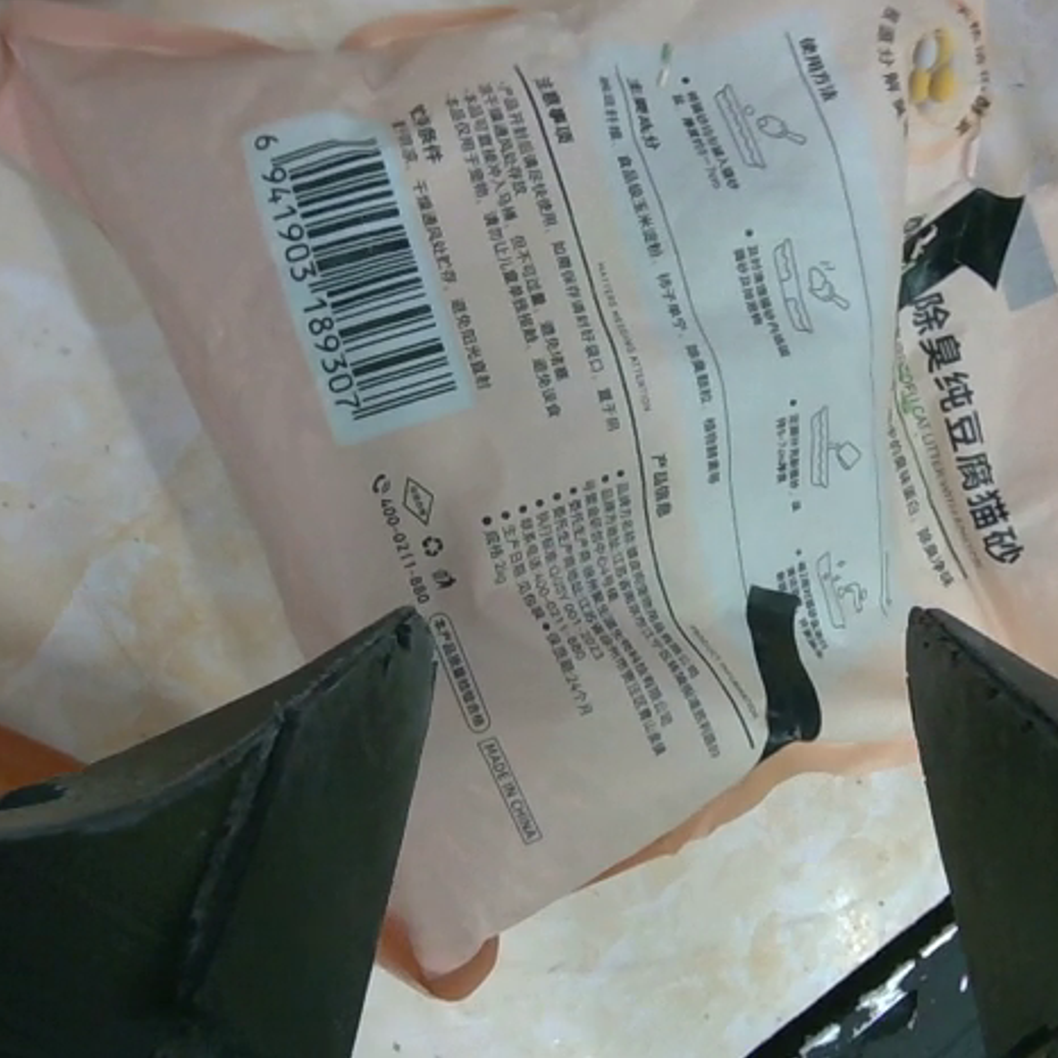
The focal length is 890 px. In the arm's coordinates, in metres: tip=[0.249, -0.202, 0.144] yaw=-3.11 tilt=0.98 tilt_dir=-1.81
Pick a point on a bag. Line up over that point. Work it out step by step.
Bag: at (611, 314)
Where the gripper would land: (569, 613)
Offset right in the picture ~ 0.007 m
Offset up in the picture ~ 0.070 m
Picture right, in the arm's axes = (cos(yaw), sin(yaw)) = (cos(-3.11), sin(-3.11)) = (-1.000, -0.032)
Picture up, in the arm's axes = (-sin(yaw), cos(yaw)) = (0.032, -1.000)
Move = offset right * picture right + offset up * picture up = 0.007 * (-1.000, -0.032) + 0.070 * (0.032, -1.000) = (-0.005, -0.070) m
Goal = tip + move = (0.249, -0.202) + (-0.005, -0.070) = (0.244, -0.272) m
Length of the move = sqrt((-0.005)**2 + (-0.070)**2) = 0.070 m
Lined up already (within 0.02 m)? 0.070 >= 0.02, so no
